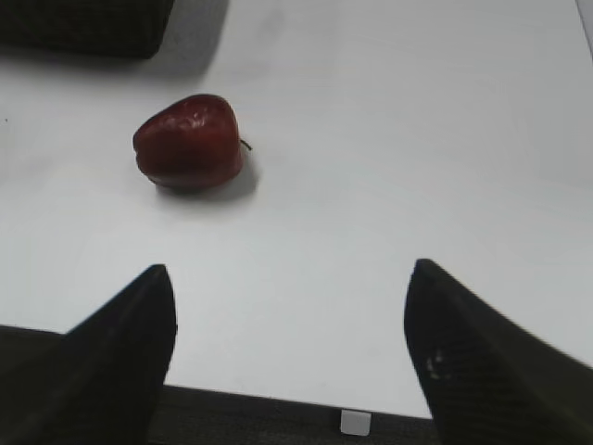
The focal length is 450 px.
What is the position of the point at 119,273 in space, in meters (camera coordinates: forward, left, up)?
(0.331, 0.130, -0.049)

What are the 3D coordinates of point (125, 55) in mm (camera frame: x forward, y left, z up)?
(415, 157, 136)

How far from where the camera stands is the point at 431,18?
474mm

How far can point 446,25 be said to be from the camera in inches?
18.51

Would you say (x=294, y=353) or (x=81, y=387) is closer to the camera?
(x=81, y=387)

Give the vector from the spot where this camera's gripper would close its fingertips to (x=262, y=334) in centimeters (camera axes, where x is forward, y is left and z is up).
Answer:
(19.5, 2.4, -6.4)

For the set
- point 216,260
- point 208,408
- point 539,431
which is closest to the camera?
point 539,431

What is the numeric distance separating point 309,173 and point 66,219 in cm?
19.1

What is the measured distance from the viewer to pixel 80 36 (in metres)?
0.388

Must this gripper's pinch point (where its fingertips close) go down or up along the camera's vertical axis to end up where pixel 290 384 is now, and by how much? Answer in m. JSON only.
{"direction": "down", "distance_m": 0.093}

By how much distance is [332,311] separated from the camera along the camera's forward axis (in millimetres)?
326

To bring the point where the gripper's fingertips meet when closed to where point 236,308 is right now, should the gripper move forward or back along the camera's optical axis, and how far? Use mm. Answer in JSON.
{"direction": "forward", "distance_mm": 202}

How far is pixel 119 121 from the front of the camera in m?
0.392

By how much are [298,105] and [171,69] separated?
0.123 metres

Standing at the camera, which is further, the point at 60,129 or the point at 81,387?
the point at 60,129

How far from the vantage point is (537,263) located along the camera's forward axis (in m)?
0.352

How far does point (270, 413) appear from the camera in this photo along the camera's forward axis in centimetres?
29.6

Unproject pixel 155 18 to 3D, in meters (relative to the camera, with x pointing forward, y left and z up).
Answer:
(0.383, 0.120, 0.157)

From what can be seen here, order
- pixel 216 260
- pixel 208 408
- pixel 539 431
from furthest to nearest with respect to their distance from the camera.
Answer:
pixel 216 260 > pixel 208 408 > pixel 539 431

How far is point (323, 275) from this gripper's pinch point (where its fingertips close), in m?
0.220

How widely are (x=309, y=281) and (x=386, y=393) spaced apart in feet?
0.300

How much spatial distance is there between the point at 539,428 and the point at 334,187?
0.316 meters

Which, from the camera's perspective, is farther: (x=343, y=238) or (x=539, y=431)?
(x=343, y=238)

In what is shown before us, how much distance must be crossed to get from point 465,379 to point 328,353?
0.236 metres

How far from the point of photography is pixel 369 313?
1.072 ft

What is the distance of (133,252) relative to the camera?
1.111 feet
